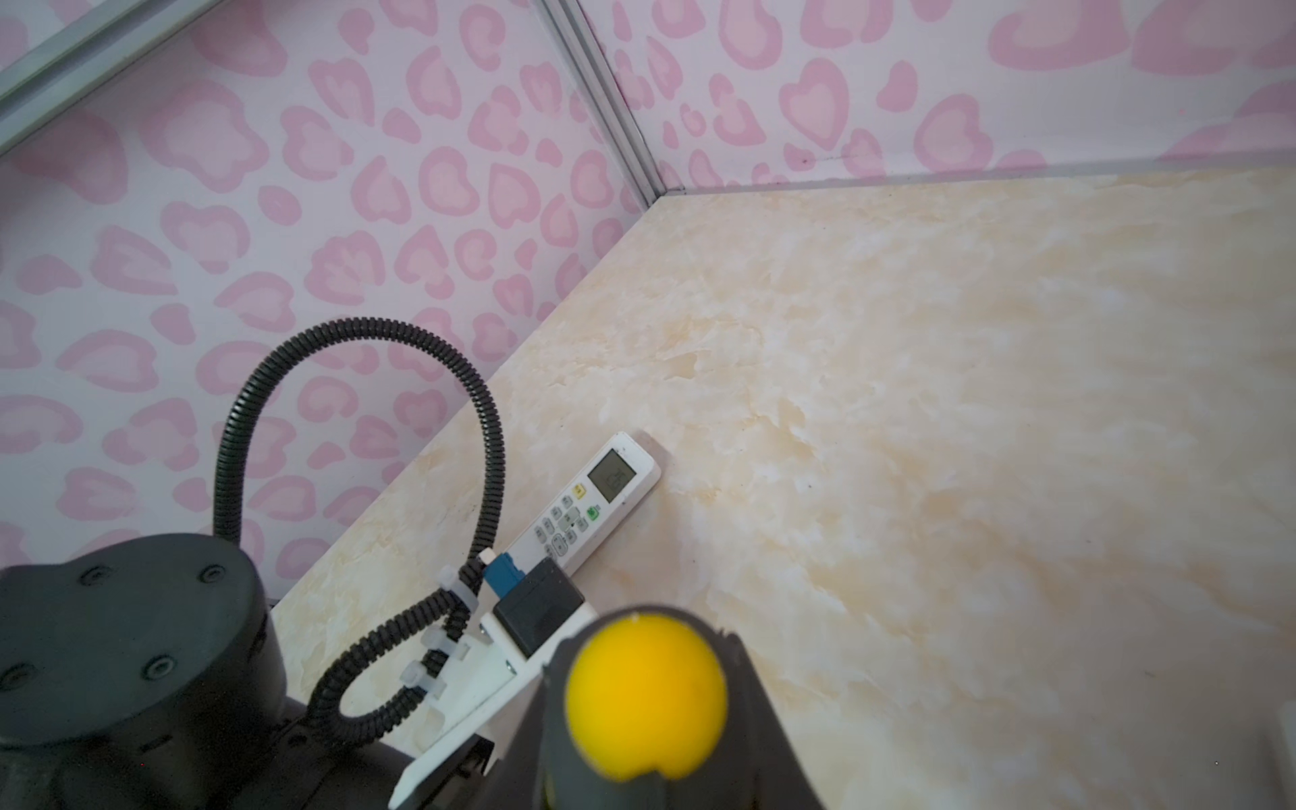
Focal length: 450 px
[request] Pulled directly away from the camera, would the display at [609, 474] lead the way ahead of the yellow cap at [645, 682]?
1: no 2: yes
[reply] 2
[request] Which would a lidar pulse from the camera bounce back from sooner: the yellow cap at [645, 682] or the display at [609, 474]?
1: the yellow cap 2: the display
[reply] 1
